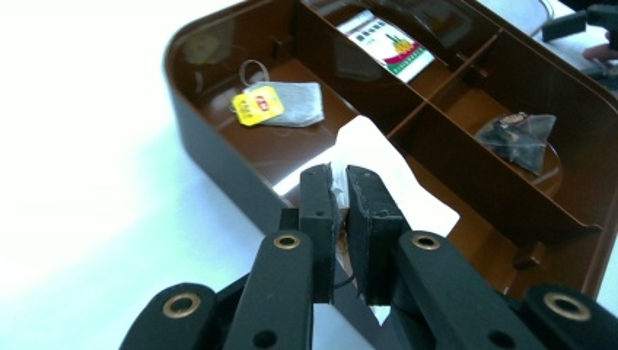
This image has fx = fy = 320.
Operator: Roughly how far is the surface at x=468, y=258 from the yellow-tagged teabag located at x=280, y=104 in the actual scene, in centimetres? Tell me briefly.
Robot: My estimate is 17.1 centimetres.
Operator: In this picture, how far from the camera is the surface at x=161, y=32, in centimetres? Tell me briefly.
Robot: Close to 25.6 centimetres.
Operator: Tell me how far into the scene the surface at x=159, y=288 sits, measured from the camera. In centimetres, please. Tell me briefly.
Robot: Roughly 17.1 centimetres from the viewpoint.
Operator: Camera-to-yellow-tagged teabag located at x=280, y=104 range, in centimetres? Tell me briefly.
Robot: About 23.4 centimetres.
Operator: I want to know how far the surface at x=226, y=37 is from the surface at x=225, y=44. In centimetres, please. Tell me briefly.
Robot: It's about 0.5 centimetres.
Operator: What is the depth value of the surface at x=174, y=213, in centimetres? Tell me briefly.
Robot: Maybe 19.1 centimetres.
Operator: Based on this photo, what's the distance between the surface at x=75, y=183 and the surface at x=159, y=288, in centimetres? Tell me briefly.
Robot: Best guess: 8.3 centimetres.
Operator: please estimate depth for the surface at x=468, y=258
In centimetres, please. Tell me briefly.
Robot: About 21.5 centimetres.
